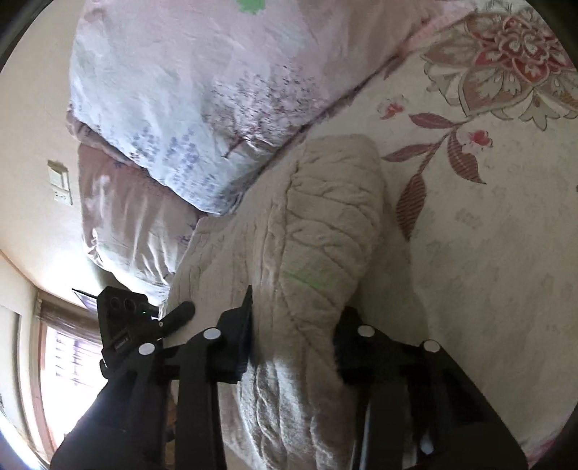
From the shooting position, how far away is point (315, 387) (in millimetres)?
70

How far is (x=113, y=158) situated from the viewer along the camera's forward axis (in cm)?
27.8

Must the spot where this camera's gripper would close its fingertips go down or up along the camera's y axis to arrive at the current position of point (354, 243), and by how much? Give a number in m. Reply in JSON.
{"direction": "up", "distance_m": 0.033}

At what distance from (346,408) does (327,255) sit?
67 mm

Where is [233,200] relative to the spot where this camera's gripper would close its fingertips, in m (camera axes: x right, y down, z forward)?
(-0.081, -0.087, 0.190)

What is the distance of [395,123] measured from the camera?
130 mm

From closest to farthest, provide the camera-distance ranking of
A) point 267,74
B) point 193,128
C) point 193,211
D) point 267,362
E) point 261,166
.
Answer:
point 267,362, point 267,74, point 193,128, point 261,166, point 193,211

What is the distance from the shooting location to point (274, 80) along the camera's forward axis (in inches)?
6.26

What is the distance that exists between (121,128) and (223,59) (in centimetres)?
17.6

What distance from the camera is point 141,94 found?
163mm

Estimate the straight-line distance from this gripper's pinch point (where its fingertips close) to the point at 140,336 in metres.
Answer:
0.159

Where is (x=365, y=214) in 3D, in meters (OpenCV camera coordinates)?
(0.037, -0.010, 0.101)

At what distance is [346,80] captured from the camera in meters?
0.160

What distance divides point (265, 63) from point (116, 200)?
1.138ft

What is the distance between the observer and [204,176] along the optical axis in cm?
26.7

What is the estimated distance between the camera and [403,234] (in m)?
0.107

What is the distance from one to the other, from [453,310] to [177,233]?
15.22 inches

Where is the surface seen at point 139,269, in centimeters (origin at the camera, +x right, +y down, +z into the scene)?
(-33.4, 7.7, 41.4)

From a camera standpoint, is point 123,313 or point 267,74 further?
point 123,313

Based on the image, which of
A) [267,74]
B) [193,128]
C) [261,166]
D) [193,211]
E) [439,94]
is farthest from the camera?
[193,211]

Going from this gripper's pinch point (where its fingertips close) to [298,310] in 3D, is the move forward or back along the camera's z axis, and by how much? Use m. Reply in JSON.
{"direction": "back", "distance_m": 0.042}

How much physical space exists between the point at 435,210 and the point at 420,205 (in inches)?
0.40

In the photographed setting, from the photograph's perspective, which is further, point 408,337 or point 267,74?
point 267,74

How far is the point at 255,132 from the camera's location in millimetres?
216

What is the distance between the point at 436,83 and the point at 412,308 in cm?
15.1

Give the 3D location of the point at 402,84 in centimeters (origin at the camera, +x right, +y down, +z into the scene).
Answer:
(9.1, -12.0, 13.0)
